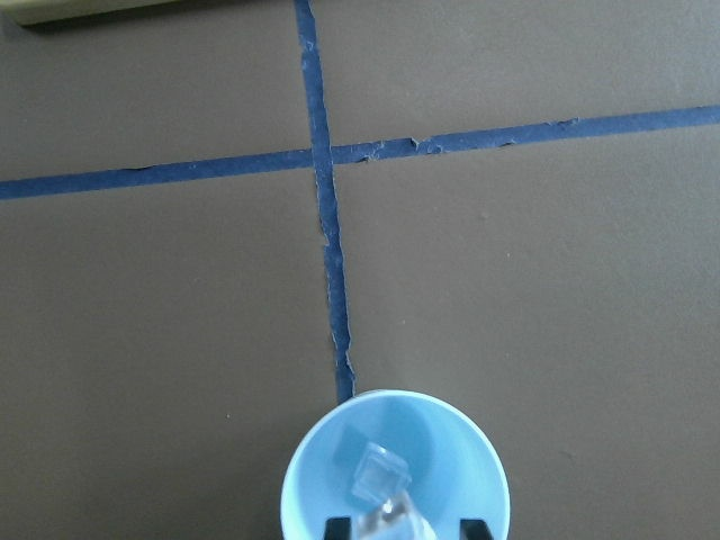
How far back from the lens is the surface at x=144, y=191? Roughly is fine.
27 cm
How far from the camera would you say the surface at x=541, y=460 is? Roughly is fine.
26 cm
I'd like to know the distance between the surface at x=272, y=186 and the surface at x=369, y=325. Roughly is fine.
9 cm
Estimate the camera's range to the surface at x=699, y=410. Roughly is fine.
26 cm
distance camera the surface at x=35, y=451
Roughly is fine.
26 cm
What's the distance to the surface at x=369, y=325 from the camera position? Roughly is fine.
26 cm
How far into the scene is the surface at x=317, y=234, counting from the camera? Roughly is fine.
27 cm
